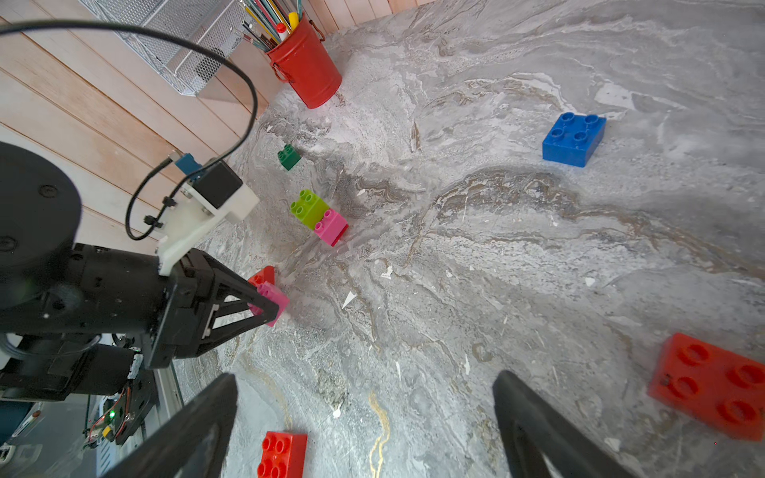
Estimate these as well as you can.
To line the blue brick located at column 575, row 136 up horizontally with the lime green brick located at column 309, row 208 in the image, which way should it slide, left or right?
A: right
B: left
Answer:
B
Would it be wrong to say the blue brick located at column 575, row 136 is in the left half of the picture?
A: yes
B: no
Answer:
A
